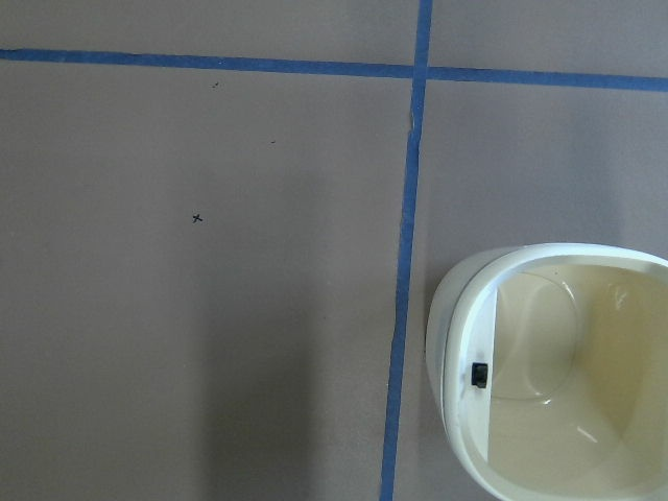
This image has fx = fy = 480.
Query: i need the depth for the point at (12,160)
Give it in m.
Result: approx. 0.397 m
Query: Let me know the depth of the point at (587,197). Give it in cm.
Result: approx. 36.5 cm
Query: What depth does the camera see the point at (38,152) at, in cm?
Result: approx. 39.5 cm
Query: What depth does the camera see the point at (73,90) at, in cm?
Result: approx. 39.2 cm
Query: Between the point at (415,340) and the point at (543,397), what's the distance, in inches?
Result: approx. 4.0 in
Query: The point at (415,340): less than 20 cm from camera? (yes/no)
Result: no
